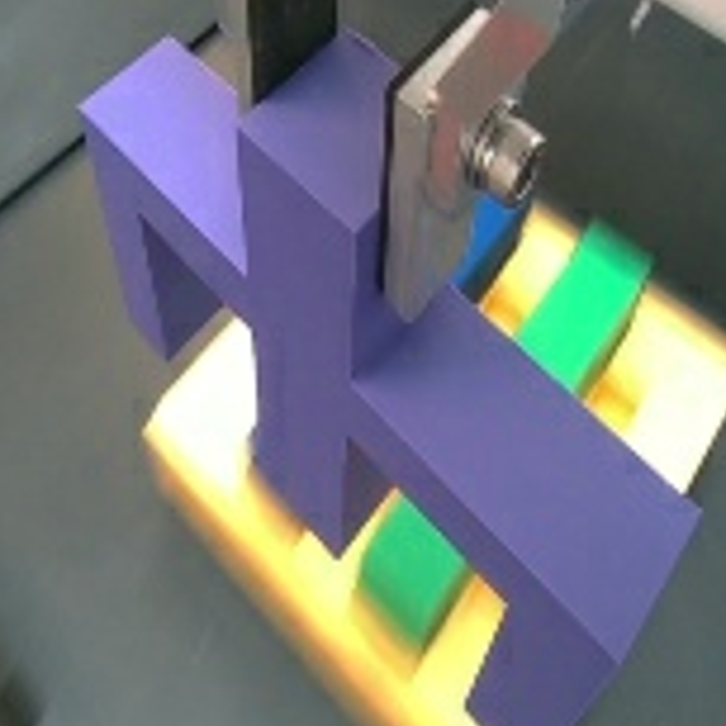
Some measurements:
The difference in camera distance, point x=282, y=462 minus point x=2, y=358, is -27 centimeters.
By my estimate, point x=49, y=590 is 41 centimeters from the camera.
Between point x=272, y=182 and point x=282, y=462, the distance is 8 centimeters.
